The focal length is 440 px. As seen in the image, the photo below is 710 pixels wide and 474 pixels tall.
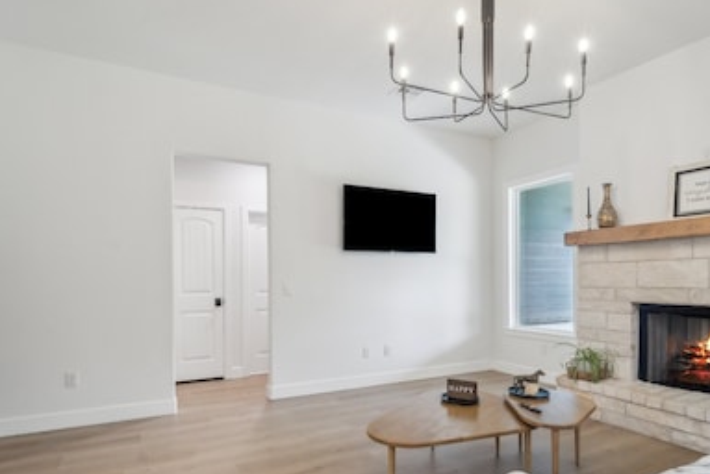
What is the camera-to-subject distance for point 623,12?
10.1 ft

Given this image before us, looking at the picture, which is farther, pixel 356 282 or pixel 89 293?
pixel 356 282

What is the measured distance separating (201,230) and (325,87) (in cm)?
236

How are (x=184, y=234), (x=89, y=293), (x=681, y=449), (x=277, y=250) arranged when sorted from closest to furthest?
(x=681, y=449), (x=89, y=293), (x=277, y=250), (x=184, y=234)

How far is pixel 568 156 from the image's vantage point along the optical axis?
4.65m

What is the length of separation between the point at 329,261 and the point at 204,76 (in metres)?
2.02

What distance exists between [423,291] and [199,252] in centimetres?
274

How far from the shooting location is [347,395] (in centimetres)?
419

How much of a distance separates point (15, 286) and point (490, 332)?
15.9 feet

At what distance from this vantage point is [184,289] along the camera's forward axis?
5.20 metres

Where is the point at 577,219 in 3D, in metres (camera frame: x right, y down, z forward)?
(2.14, -0.14, 4.25)

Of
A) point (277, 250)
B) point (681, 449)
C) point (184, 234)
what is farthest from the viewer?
point (184, 234)

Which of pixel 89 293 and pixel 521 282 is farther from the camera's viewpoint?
pixel 521 282

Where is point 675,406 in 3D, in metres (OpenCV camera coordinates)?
(2.24, 1.20, 2.94)

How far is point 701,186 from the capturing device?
3308 mm

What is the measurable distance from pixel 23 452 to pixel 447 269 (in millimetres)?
4251

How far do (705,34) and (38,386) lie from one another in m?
5.60

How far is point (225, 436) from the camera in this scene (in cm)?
313

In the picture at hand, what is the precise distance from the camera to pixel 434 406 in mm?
2567

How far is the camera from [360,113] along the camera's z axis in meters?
4.81

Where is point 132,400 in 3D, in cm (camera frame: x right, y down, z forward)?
(-185, 138, 349)

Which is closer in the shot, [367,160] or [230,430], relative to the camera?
[230,430]

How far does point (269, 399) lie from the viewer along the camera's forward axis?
160 inches
